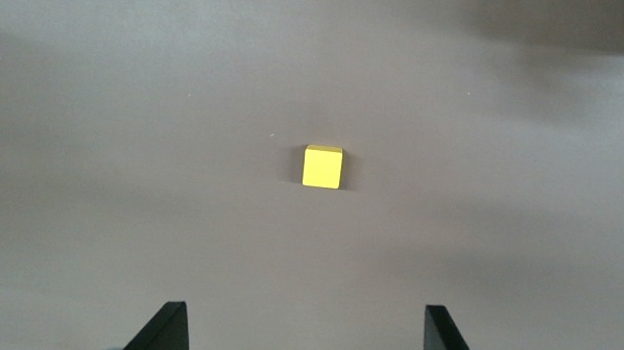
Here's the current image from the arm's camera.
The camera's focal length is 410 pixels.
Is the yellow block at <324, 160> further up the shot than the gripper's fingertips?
Yes.
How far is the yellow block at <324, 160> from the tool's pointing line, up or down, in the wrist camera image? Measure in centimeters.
In the tool frame, the up-or-down offset from the tool line to the yellow block at <324, 160> is 2.6 cm up.
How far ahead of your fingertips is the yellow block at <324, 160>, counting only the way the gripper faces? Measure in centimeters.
Counting only the direction the gripper points, the yellow block at <324, 160> is ahead of the jaw tips by 38.3 cm.
